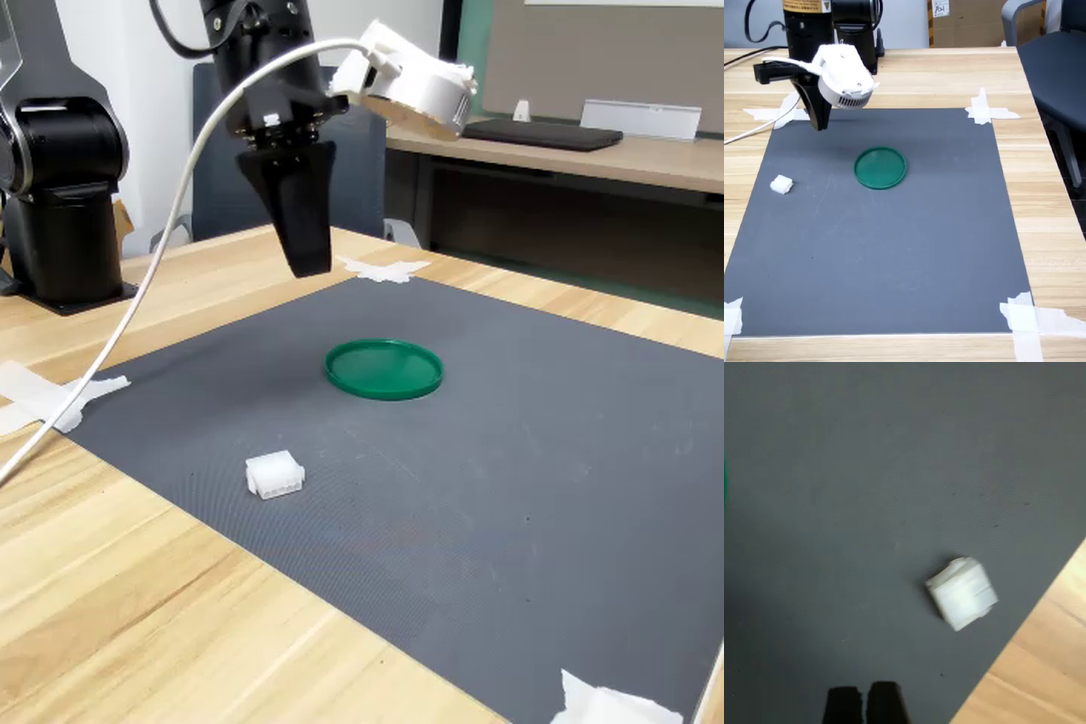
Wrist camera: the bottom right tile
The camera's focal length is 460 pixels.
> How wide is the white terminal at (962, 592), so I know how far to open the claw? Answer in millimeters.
Roughly 27 millimeters.
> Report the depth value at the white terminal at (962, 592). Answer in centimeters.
Around 20.7 centimeters.
